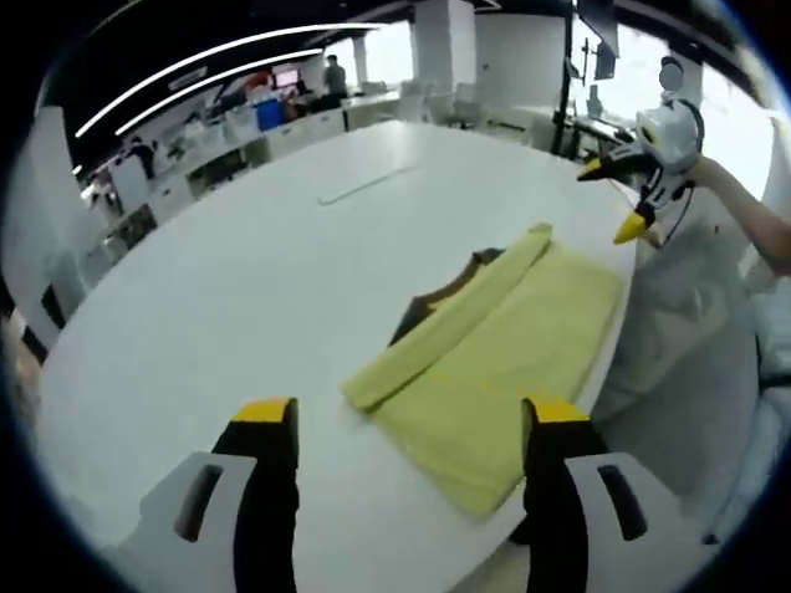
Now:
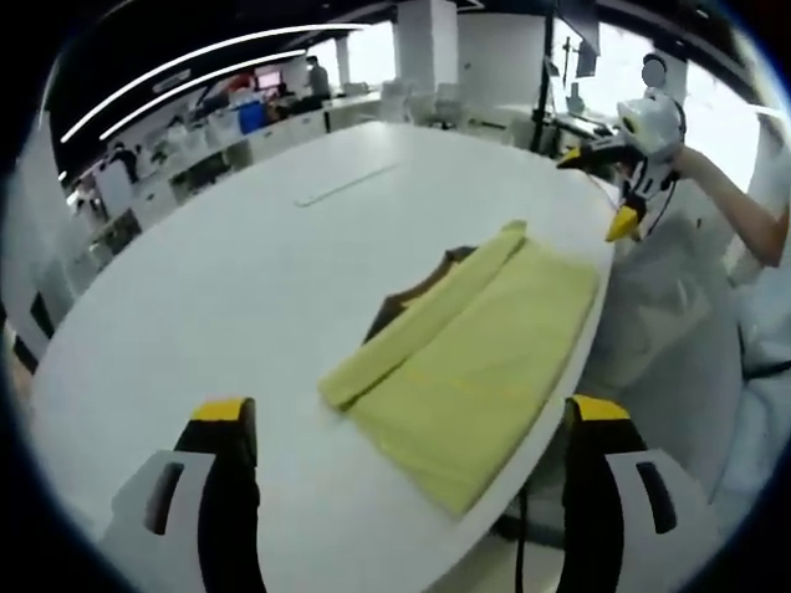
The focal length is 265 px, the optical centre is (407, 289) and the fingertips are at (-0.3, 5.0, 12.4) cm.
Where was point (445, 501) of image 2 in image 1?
[467, 506]
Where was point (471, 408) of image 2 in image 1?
[497, 413]
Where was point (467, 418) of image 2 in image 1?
[492, 423]
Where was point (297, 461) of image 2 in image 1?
[319, 464]
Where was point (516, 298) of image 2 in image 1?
[543, 303]
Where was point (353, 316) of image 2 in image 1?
[375, 317]
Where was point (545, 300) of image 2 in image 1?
[570, 304]
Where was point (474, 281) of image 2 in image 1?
[501, 284]
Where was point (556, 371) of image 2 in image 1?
[580, 377]
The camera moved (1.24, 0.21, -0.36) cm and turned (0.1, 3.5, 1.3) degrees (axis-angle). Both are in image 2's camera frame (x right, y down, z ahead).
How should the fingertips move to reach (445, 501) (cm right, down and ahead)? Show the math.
Match in image 1: (467, 506)
Lens distortion: too large to triangulate
Estimated depth ≈ 16.3 cm
Right of the camera ≈ 3.1 cm
Down from the camera ≈ 17.3 cm
Offset = (right, down, depth) - fingertips = (3.1, 17.3, 16.3) - (-0.3, 5.0, 12.4) = (3.4, 12.3, 3.9) cm
Between the fingers? no
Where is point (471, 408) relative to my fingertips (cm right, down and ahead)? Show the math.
Match in image 1: (497, 413)
Lens distortion: too large to triangulate
Estimated depth ≈ 22.0 cm
Right of the camera ≈ 5.9 cm
Down from the camera ≈ 10.9 cm
Offset = (right, down, depth) - fingertips = (5.9, 10.9, 22.0) - (-0.3, 5.0, 12.4) = (6.2, 5.9, 9.6) cm
Between the fingers? no
